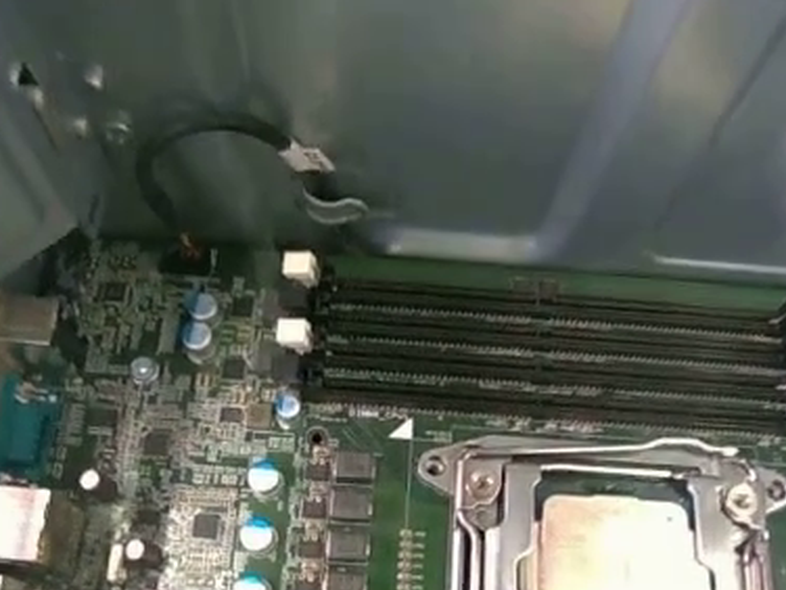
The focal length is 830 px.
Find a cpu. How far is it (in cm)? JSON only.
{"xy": [615, 576], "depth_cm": 20.9}
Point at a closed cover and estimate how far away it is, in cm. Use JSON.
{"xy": [753, 580], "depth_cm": 21.2}
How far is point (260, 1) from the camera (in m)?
0.16
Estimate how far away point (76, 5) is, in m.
0.16
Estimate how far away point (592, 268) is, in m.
0.25
